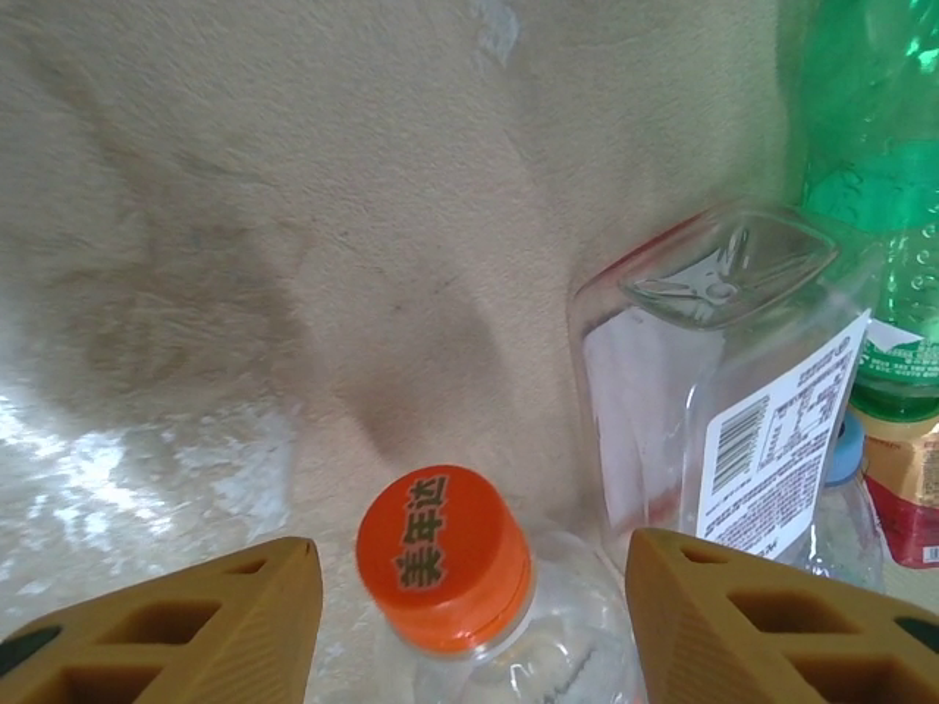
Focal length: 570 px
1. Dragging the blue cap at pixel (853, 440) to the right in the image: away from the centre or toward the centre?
away from the centre
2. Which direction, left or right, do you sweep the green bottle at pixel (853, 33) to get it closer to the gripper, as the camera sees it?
left
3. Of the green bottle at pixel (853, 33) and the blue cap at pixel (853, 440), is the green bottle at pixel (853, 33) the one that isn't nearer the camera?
no
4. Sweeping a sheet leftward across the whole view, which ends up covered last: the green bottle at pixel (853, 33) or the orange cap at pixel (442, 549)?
the orange cap
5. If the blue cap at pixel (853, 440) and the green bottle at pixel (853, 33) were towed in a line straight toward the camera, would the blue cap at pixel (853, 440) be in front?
no
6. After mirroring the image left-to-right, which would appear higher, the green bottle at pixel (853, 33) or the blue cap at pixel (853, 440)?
the green bottle
